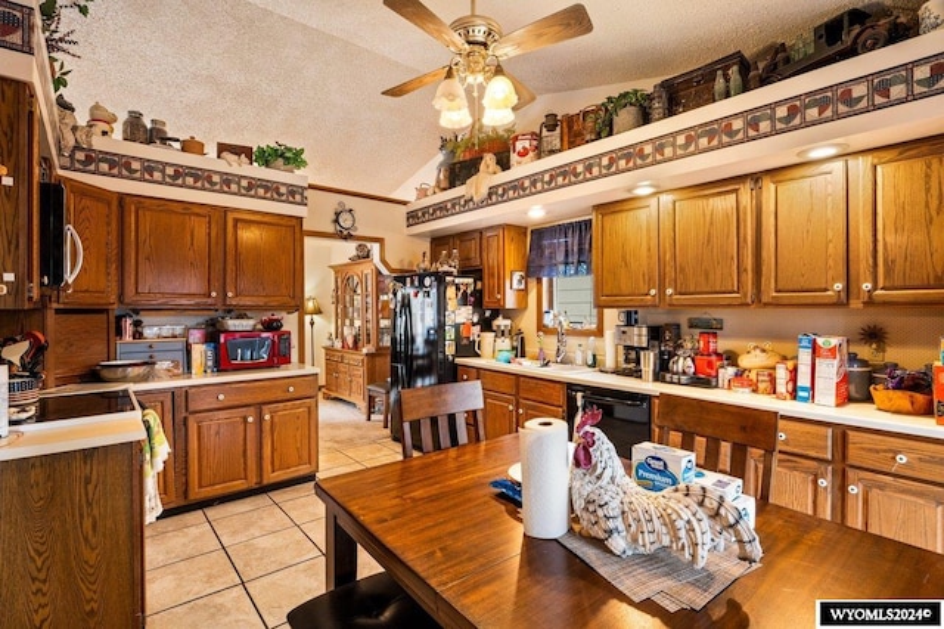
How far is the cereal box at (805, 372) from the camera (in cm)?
248.2
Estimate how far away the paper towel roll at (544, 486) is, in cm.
111.0
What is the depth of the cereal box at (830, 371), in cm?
240.4
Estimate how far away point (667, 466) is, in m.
1.231
